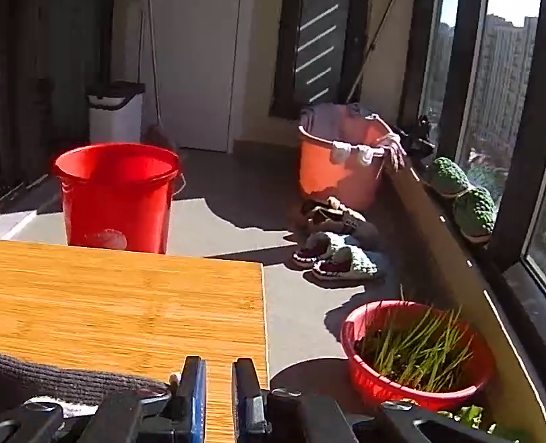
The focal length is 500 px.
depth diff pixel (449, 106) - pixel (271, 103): -2.3 ft.
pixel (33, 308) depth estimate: 1.1 ft.
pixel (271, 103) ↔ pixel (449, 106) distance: 3.2 ft.
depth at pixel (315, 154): 6.5 ft.
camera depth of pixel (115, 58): 7.7 ft.
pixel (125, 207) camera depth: 3.9 ft.
